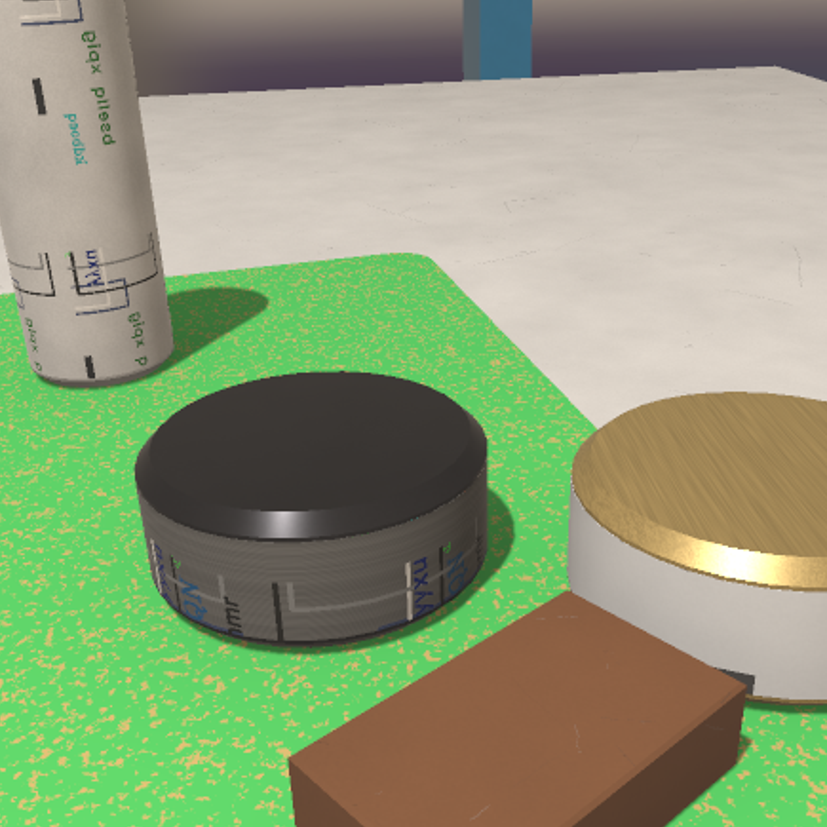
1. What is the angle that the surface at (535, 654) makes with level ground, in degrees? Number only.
0
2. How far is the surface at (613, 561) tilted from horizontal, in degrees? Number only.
90
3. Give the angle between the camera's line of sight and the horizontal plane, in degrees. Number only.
25
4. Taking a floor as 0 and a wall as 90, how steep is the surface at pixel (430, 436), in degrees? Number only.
0
